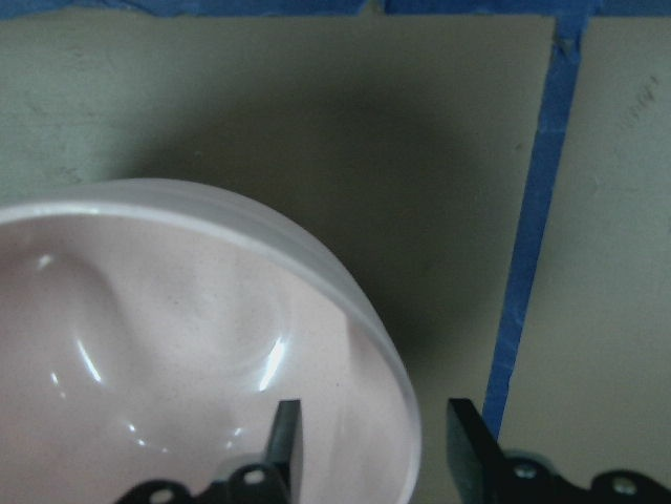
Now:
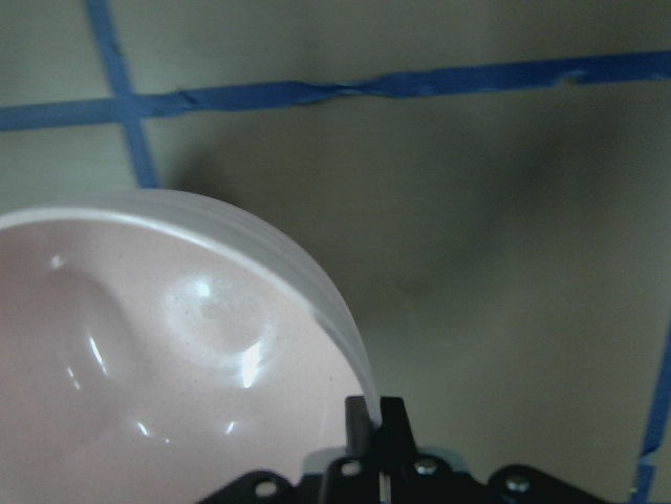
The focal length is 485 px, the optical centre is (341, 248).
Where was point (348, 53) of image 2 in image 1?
out of view
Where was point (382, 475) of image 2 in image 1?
on the gripper
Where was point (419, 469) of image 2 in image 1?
on the gripper
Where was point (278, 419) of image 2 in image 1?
out of view
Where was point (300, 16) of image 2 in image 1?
out of view
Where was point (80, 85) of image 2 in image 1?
out of view
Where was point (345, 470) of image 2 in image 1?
on the gripper
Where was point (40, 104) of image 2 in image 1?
out of view
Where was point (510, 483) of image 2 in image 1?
on the gripper
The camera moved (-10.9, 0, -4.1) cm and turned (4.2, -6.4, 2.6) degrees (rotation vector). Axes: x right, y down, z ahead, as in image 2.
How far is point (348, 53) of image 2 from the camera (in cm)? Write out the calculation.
Match in image 1: out of view, so can't triangulate
Depth by eye ≈ 18.8 cm
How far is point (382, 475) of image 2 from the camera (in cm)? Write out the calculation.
Match in image 1: it moves with the camera, so can't triangulate
Depth by eye ≈ 11.9 cm
